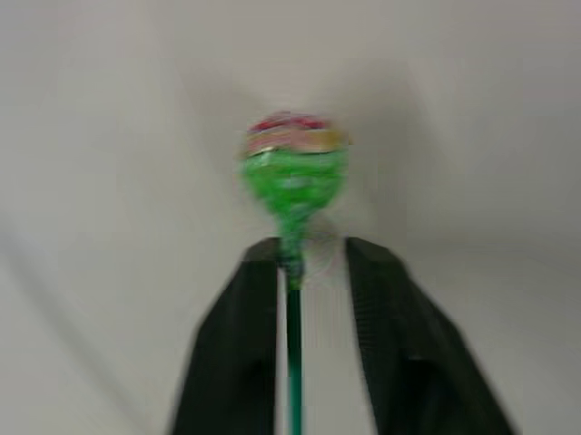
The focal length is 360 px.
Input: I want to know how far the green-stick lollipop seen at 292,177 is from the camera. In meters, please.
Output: 0.084 m
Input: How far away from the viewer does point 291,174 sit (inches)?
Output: 3.3 in
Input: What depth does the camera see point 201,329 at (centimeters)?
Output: 6.8 cm
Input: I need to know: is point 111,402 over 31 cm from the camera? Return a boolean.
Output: false
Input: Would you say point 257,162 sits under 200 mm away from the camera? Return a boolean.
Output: true
